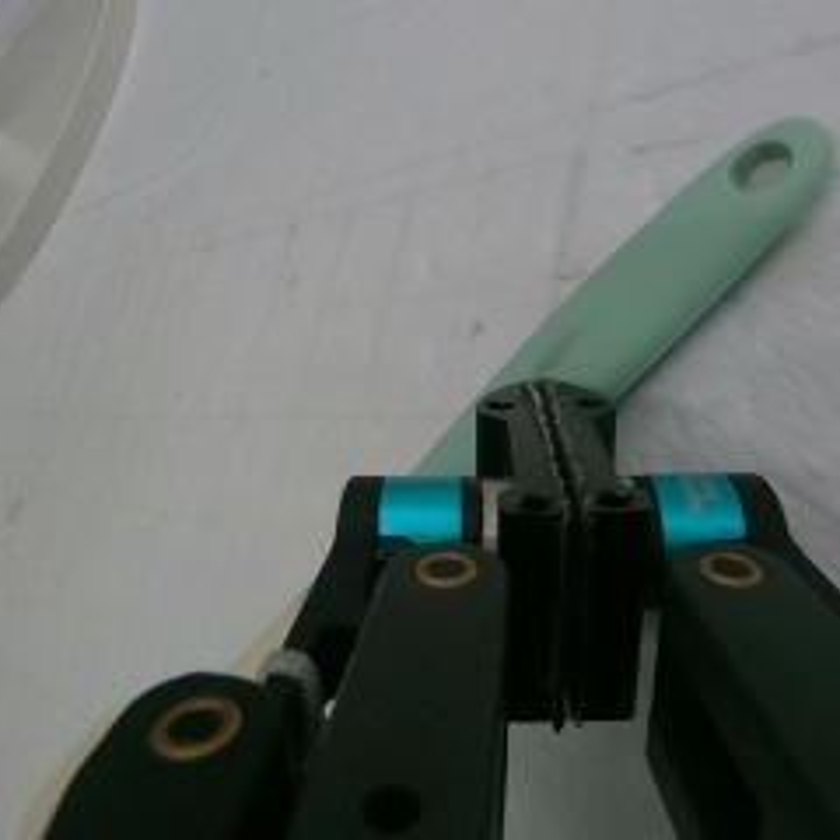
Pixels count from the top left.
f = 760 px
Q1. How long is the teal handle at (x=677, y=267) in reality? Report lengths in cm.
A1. About 4.8 centimeters

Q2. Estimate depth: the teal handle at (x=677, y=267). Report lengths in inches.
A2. About 4.1 inches

